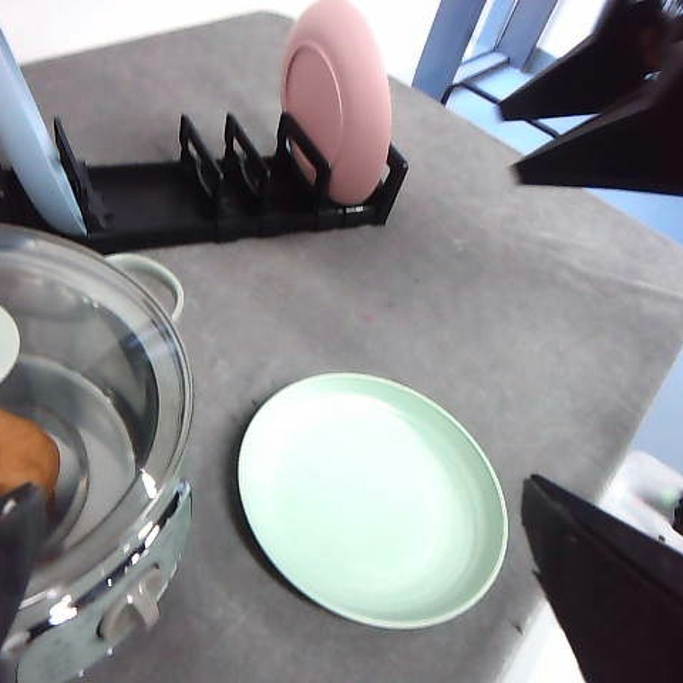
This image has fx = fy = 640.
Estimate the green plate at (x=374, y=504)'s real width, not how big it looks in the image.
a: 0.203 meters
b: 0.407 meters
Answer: a
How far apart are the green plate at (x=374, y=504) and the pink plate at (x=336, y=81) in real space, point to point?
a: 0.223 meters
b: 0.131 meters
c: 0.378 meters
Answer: c
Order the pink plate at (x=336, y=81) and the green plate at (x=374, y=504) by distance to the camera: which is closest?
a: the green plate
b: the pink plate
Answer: a
